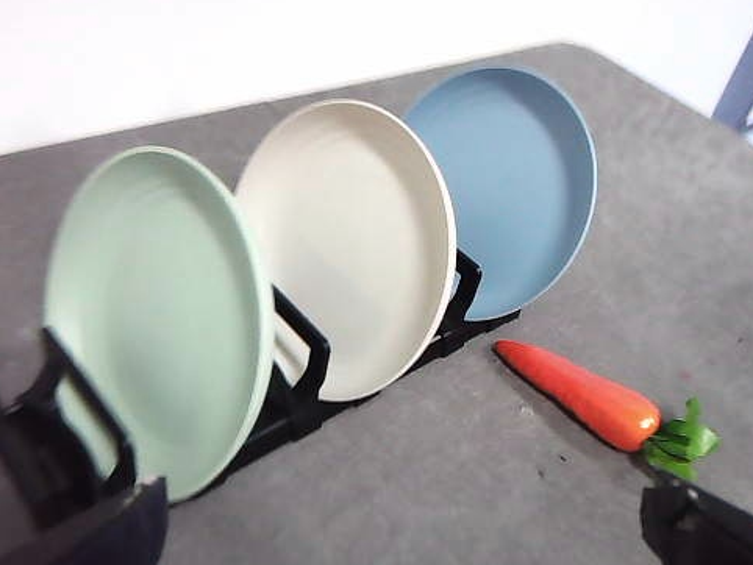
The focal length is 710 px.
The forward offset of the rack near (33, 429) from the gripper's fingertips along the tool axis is 28.0 cm.
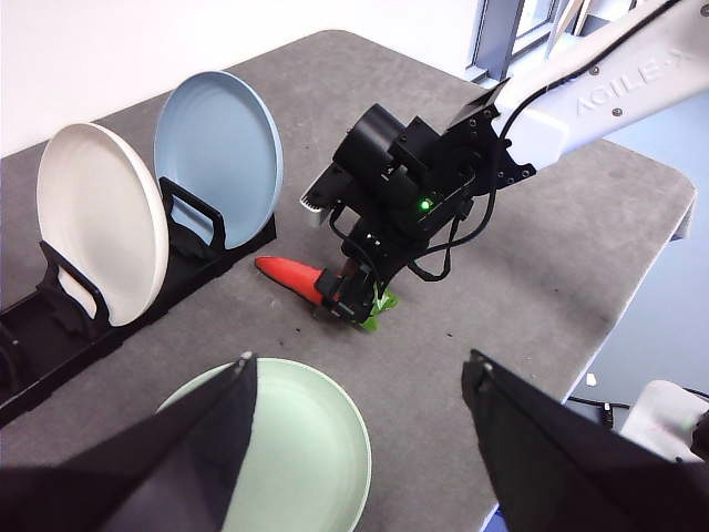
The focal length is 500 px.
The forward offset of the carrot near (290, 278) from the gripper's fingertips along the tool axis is 41.2 cm.
